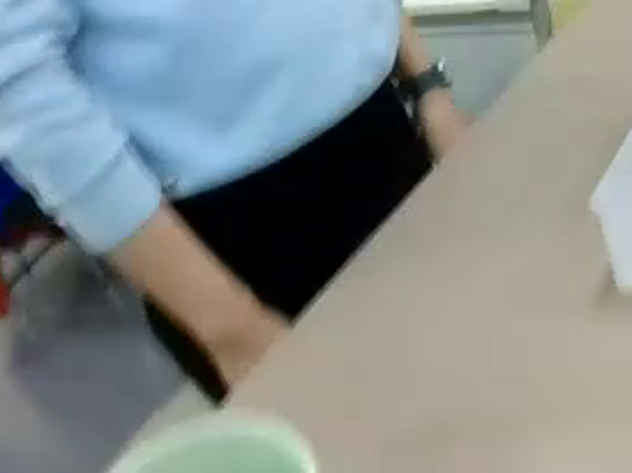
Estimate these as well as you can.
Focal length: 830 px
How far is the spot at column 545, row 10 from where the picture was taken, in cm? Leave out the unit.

144.9

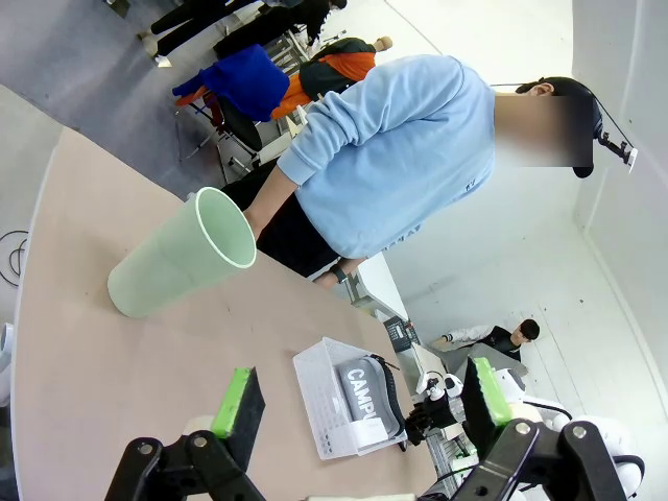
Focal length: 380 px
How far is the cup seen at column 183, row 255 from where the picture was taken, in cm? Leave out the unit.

31.8

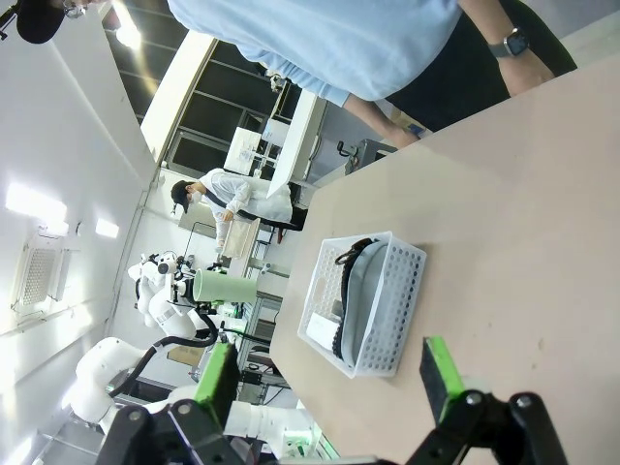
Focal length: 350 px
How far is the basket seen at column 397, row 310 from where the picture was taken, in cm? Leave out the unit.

50.2

